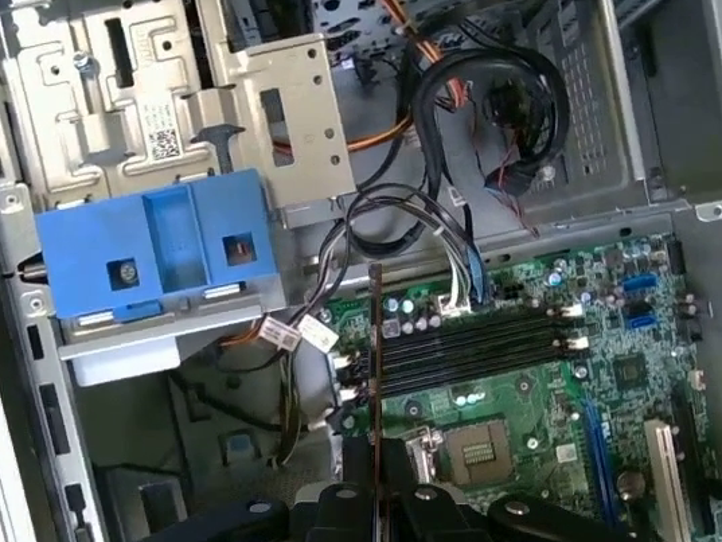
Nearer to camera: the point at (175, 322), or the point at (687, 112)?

the point at (175, 322)

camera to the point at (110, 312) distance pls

approximately 192mm

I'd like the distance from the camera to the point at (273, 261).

approximately 189mm

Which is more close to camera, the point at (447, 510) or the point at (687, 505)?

the point at (447, 510)

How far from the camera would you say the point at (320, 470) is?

approximately 347mm

